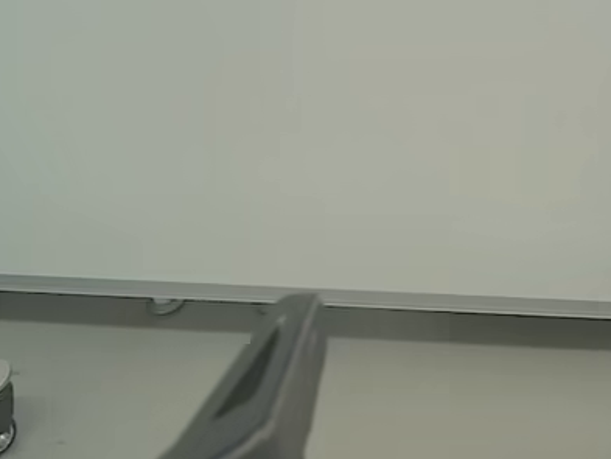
Input: How far back from the lens is the spot at (470, 35)?
Output: 52.3 centimeters
Input: Judging from the image, how far is the spot at (439, 389) from the spot at (470, 35)?
Output: 32.4 centimeters
Input: What's the distance from my viewpoint to the spot at (439, 389)?
Output: 68.4 centimeters
Input: what is distance of the spot at (325, 210) to the camera
Output: 64.3 centimeters
Input: Find the distance between the spot at (391, 212) and the spot at (81, 164).
Output: 26.0 centimeters
Input: Quick one: depth of the spot at (81, 164)?
Output: 67.7 centimeters
Input: The spot at (358, 344) is how far from the camera?
Output: 75.0 centimeters
Input: Can you tell how far the spot at (131, 224) is from the camera?
Output: 70.5 centimeters
